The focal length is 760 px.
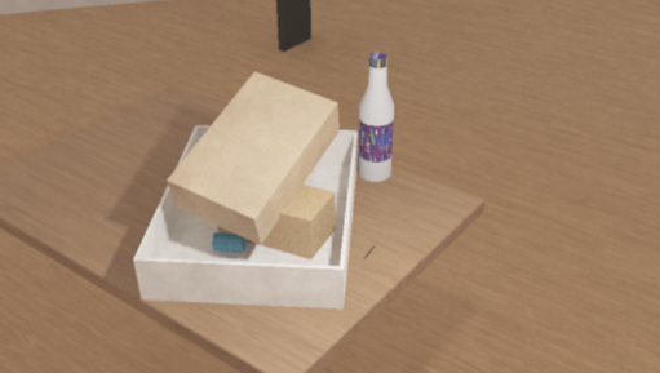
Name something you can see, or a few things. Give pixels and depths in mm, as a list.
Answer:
- bottle (376, 123): 1318 mm
- box (255, 156): 1154 mm
- cylinder (227, 241): 1187 mm

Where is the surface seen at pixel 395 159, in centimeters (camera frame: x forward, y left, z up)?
(297.6, -25.9, 10.6)

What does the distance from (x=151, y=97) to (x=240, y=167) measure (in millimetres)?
615

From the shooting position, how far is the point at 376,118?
131.3 cm

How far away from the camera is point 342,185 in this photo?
1368mm

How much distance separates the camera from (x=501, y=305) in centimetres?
225.8

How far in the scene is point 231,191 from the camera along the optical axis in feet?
3.666

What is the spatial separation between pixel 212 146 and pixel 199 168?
0.147 feet

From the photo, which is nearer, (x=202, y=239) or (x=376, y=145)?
(x=202, y=239)

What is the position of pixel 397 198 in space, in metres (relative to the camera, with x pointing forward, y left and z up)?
(1.337, -0.119, -0.021)

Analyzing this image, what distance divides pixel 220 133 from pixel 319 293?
0.302 m

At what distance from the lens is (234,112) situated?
1209 millimetres

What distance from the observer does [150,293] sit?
43.61 inches

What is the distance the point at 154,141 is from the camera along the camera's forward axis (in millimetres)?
1513

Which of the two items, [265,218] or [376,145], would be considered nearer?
[265,218]

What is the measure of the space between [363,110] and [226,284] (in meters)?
0.415

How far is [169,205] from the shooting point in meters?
1.232

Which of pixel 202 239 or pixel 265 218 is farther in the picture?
pixel 202 239
